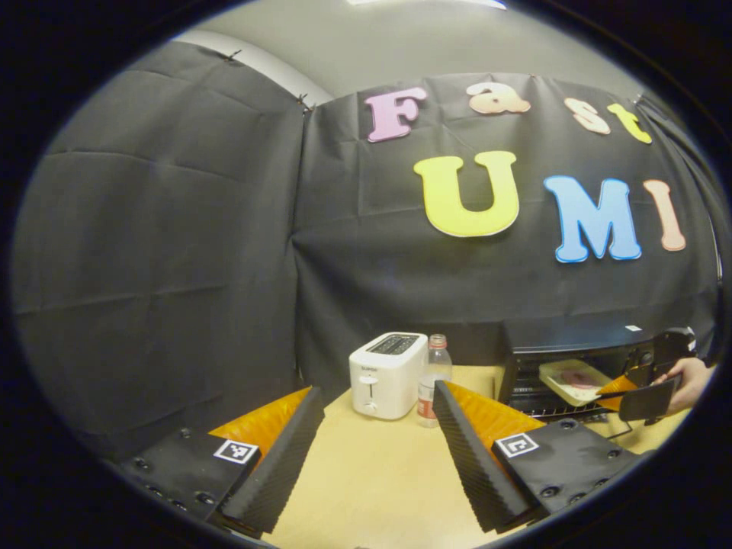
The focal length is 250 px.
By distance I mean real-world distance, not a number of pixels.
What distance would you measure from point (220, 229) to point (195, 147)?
1.252ft

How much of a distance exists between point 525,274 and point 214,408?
109.6 cm

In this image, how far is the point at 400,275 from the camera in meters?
0.823

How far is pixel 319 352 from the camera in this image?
981mm

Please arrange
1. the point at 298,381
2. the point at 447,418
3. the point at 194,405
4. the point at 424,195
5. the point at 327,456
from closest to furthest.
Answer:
the point at 447,418 → the point at 327,456 → the point at 194,405 → the point at 424,195 → the point at 298,381

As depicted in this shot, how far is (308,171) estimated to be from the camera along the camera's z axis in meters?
1.013

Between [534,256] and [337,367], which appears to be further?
[337,367]

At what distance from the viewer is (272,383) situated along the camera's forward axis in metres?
0.754

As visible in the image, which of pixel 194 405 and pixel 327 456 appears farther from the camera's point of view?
pixel 194 405

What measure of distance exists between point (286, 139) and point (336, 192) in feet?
1.482

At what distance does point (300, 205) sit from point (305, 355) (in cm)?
74.9

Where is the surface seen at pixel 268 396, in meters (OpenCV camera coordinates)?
(-0.351, 0.497, 0.725)

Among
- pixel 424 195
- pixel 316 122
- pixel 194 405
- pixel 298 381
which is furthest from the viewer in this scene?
pixel 316 122

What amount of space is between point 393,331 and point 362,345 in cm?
15.1

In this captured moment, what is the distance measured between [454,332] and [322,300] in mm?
512

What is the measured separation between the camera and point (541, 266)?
61.9 cm

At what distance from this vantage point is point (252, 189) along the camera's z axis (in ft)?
2.647

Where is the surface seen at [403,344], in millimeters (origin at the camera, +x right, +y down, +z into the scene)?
(92, 193, 566)

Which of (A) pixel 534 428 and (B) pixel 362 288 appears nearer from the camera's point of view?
(A) pixel 534 428

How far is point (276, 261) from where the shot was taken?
2.856 ft

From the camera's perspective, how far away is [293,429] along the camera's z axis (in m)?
0.088

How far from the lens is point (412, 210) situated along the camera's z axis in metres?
0.812

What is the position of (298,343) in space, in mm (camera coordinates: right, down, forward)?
(-297, 343, 1002)
